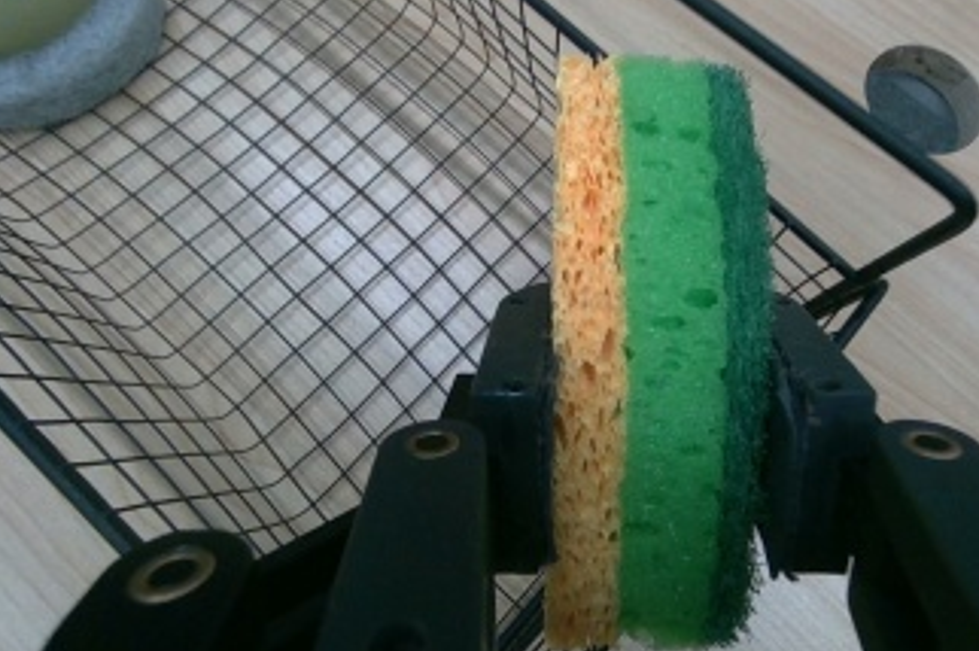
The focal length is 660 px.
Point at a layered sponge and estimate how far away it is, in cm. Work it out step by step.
Location: (658, 187)
Opposite edges: (558, 352), (768, 355)
Size in pixels = sqrt((768 - 558)^2 + (355 - 352)^2) = 210 px
Real size: about 2.5 cm
Distance = focal length * real size / size in pixels = 660 * 2.5 / 210 = 7.9 cm
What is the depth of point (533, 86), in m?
0.240
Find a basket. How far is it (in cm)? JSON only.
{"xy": [241, 250], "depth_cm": 21.6}
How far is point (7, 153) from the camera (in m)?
0.218
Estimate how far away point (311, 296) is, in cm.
21.4
